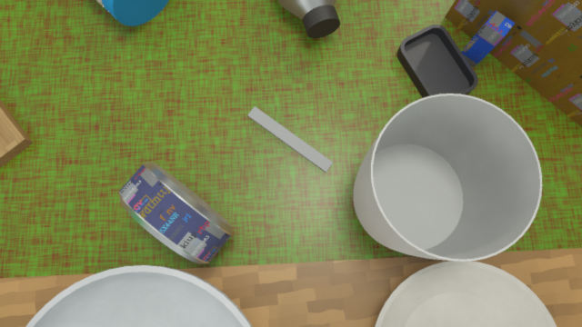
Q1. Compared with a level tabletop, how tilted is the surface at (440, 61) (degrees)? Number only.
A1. 0

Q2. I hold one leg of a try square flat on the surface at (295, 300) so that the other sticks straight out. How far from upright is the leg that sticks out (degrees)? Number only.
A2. 0

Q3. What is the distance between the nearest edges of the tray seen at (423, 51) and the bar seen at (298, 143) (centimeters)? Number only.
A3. 10.1

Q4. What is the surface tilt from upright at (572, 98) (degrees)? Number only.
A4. 0

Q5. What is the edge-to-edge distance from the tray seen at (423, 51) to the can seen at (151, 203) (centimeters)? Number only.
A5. 20.1

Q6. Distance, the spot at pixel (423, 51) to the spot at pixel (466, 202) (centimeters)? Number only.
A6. 14.1

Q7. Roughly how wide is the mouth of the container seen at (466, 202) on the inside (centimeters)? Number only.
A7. 10.0

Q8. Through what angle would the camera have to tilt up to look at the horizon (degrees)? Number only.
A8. 79

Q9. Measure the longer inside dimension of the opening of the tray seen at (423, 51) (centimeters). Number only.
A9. 6.3

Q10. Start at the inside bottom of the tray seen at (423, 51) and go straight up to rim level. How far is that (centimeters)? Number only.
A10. 1.1

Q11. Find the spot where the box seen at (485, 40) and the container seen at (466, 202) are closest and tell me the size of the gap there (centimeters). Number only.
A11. 8.5

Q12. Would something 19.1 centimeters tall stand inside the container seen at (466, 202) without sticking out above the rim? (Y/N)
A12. N

